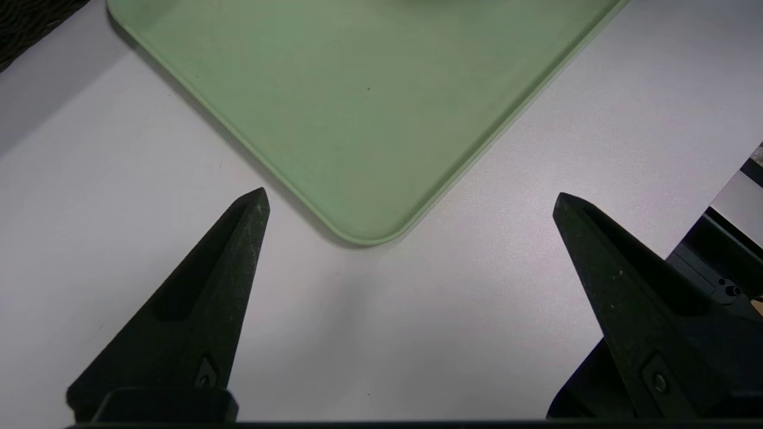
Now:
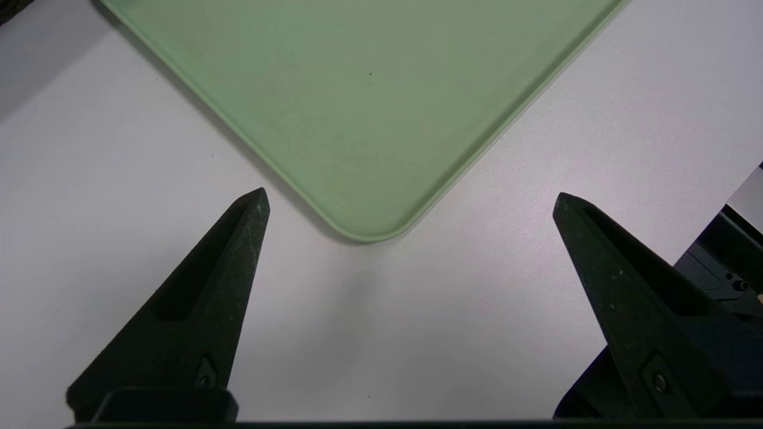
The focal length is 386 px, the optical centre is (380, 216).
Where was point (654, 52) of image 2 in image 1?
[635, 65]
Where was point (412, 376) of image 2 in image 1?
[409, 375]
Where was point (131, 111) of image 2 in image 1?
[143, 124]
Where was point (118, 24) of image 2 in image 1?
[135, 45]
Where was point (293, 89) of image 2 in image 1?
[295, 102]
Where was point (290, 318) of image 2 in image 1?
[292, 319]
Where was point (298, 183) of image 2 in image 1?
[299, 191]
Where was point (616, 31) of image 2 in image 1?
[598, 47]
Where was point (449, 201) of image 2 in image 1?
[443, 206]
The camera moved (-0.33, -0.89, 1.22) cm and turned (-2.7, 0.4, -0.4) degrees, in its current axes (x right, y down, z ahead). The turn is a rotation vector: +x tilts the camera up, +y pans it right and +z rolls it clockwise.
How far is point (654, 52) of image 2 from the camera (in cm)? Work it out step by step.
Match in image 1: (635, 65)
Lens distortion: small
Corrected for the turn = (635, 65) rotated by (2.7, -0.4, 0.4) degrees = (637, 46)
Shift in x = 637 - 654 = -17 px
Pixels from centre = 637 - 380 = 257 px
Depth = (focal length * move right - pixels from centre * move ahead) / shift = (386 * (-0.33) - 257 * 1.22) / (-17) = (-127.38 - 313.54) / (-17) = -440.92 / (-17) = 25.9 cm
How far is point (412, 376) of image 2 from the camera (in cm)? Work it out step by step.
Match in image 1: (409, 375)
Lens distortion: small
Corrected for the turn = (409, 375) rotated by (2.7, -0.4, 0.4) degrees = (405, 354)
Shift in y = 354 - 376 = -22 px
Pixels from centre = 354 - 216 = 138 px
Depth = (focal length * move down - pixels from centre * move ahead) / shift = (386 * (-0.89) - 138 * 1.22) / (-22) = (-343.54 - 168.36) / (-22) = -511.9 / (-22) = 23.3 cm
